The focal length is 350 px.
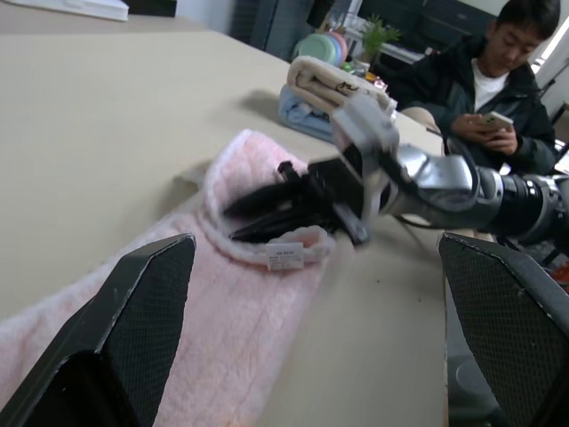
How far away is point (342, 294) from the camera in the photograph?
0.254 meters

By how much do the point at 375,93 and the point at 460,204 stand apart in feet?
0.794

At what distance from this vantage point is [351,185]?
251 mm

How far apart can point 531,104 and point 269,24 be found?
92.3cm

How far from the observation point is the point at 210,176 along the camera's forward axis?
0.835 feet

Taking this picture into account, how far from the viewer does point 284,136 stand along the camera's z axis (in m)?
0.463

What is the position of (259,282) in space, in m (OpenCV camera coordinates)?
(-0.016, 0.045, 0.232)

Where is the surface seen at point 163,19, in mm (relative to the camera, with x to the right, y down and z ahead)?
(-274, -444, 787)

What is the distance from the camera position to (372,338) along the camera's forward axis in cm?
23.0

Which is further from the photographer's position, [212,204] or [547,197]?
[547,197]

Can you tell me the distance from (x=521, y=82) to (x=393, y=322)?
4.220ft

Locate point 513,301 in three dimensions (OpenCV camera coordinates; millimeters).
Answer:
(46, 17, 70)

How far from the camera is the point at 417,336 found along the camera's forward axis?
0.806 ft

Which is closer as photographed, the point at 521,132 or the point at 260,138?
the point at 260,138

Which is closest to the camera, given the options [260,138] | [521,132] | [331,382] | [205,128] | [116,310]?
[116,310]

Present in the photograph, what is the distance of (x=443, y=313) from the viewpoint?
0.277 meters

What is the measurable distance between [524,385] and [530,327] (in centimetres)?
1.2

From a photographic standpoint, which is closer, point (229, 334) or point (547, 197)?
point (229, 334)

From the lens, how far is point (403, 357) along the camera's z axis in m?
0.226

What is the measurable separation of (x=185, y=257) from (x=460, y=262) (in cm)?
7.4

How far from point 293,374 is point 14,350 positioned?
0.132 meters

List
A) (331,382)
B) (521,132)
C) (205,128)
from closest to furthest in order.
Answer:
1. (331,382)
2. (205,128)
3. (521,132)

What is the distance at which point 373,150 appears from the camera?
0.737 feet
